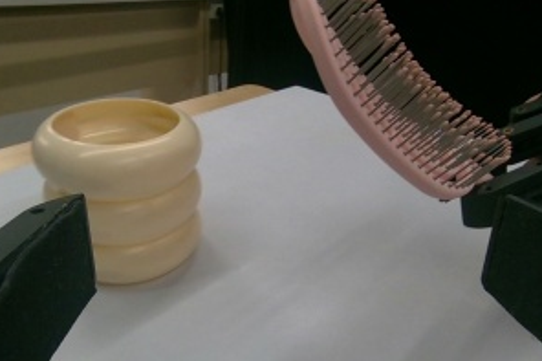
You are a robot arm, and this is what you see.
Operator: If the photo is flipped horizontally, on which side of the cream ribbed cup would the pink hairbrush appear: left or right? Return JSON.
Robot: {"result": "left"}
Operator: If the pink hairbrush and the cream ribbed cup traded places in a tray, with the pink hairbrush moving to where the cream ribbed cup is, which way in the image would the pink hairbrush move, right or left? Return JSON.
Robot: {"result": "left"}
